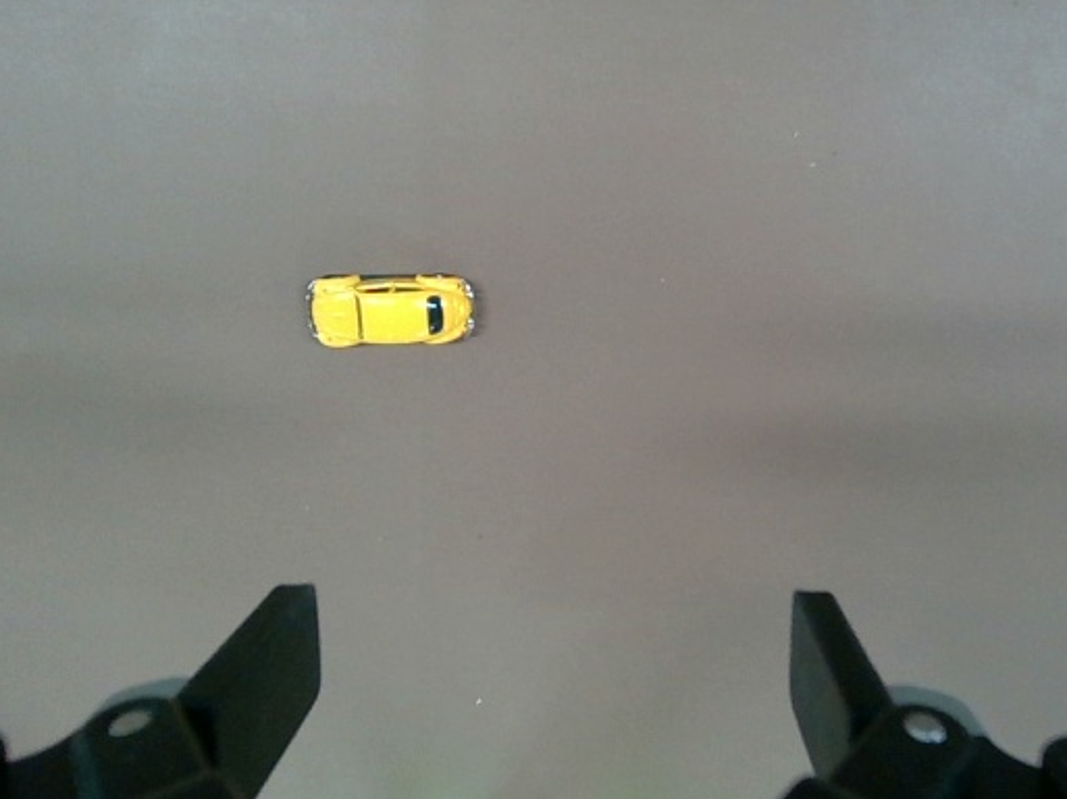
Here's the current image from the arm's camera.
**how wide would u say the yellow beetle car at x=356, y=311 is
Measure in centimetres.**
The breadth of the yellow beetle car at x=356, y=311 is about 4.4 cm.

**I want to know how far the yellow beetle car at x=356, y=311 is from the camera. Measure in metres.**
The yellow beetle car at x=356, y=311 appears at a camera distance of 0.529 m.

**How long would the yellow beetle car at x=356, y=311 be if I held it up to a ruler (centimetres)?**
Tip to tip, the yellow beetle car at x=356, y=311 measures about 10.9 cm.

